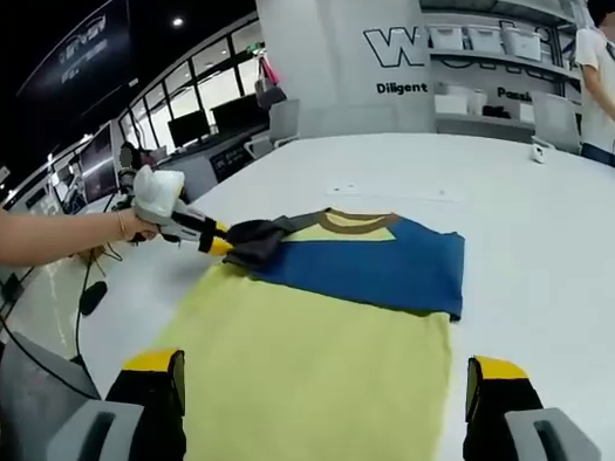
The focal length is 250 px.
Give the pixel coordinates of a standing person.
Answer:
[605,81]

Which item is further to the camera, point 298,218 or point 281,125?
point 281,125

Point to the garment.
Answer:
(320, 356)

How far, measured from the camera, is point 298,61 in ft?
7.113

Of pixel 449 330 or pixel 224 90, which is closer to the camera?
pixel 449 330

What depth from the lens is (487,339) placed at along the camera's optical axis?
0.579 feet

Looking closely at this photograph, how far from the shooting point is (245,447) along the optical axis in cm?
14.6

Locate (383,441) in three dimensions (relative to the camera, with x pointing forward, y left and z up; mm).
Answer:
(132, -57, -164)

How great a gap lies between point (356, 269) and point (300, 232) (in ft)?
0.462

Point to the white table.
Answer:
(565, 257)

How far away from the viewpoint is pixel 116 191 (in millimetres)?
565

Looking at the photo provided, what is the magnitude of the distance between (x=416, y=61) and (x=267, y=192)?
2354mm

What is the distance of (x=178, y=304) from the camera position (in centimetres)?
33.2

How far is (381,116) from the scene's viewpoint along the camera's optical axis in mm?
1046

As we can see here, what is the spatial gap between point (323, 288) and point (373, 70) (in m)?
2.615

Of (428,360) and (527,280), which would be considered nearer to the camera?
(428,360)

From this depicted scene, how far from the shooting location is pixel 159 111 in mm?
4196

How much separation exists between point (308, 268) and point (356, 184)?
0.290 metres

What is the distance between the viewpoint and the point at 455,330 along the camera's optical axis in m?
0.200

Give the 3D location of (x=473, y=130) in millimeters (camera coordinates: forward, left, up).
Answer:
(1696, -1450, 920)
